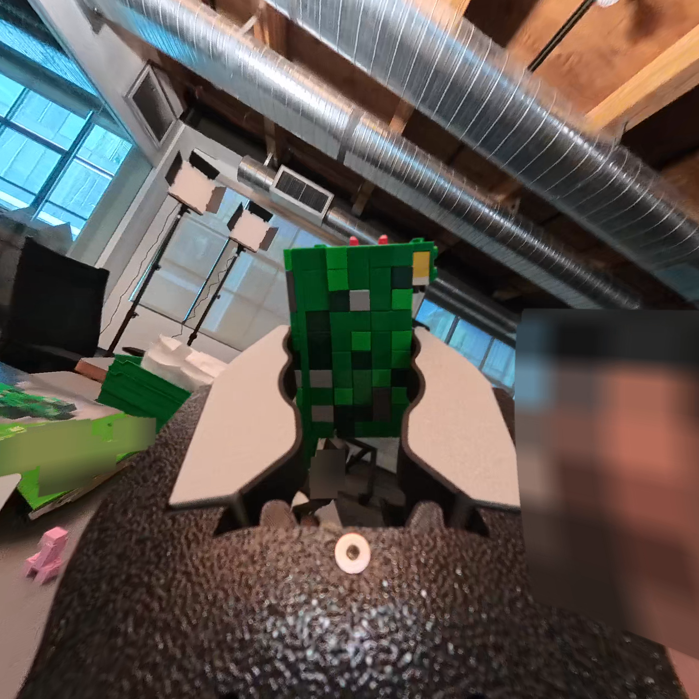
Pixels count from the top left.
Checking: how far is pixel (698, 49) from my camera right now?
1.46 m
Checking: how far is pixel (83, 251) from my camera right now?
3.47 m
Checking: how far is pixel (291, 107) from my camera right now?
2.26 m
Checking: how far is pixel (298, 160) from my camera right now?
3.81 m
Checking: how far is pixel (502, 201) from my camera right now?
2.77 m
Checking: how far is pixel (294, 619) from my camera right now?
0.04 m
the depth at pixel (67, 232)?
3.37 m
Quick check: how far is pixel (83, 251) from pixel (291, 107)?
3.04 m
